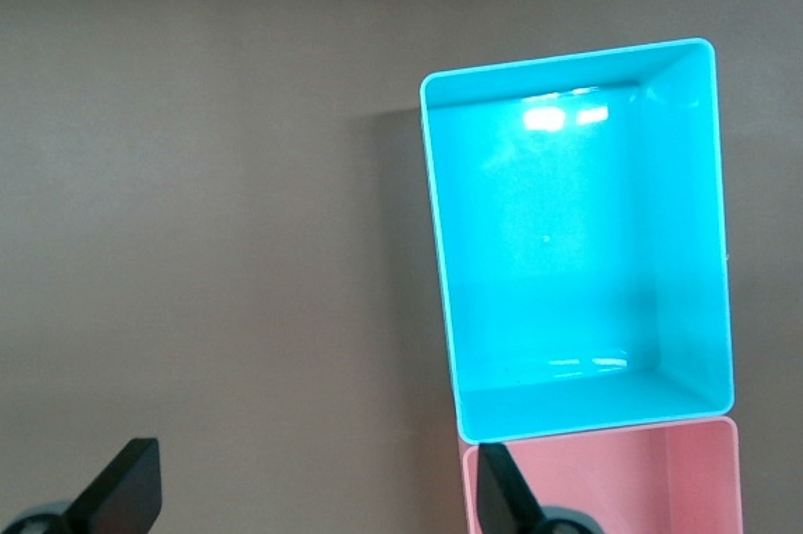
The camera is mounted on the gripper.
- For a two-finger grasp, how wide is the blue bin located at (574, 171)? Tell me briefly.
- Around 24.7 centimetres, I'd say.
- Please determine how far apart the pink rectangular plastic bin located at (652, 482) and the blue bin located at (574, 171) are. Tell me briefly.
- Best guess: 33.7 centimetres.
